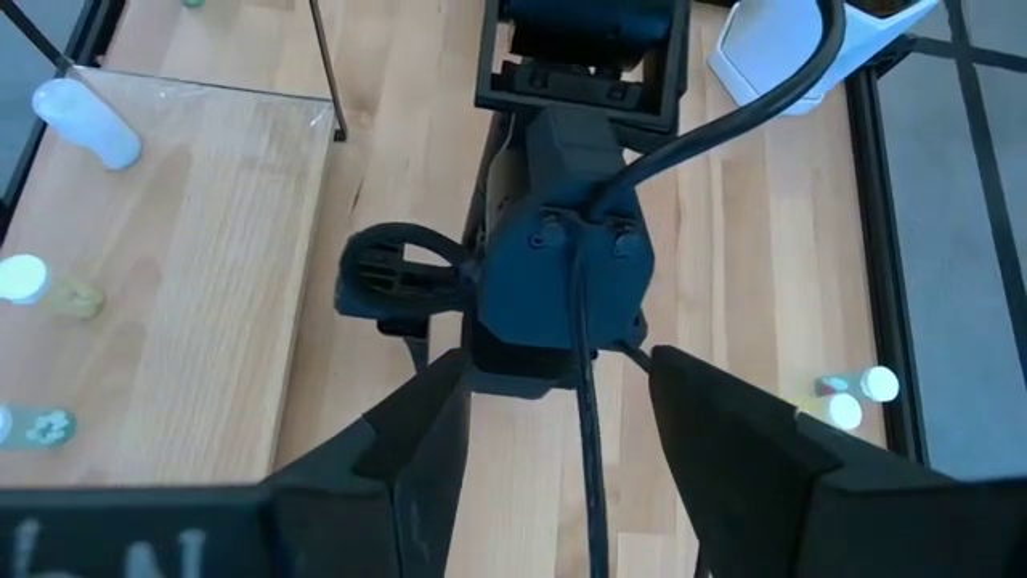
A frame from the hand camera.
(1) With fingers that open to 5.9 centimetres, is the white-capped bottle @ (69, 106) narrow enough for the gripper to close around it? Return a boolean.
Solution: true
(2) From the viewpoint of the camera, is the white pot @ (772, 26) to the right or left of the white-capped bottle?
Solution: right
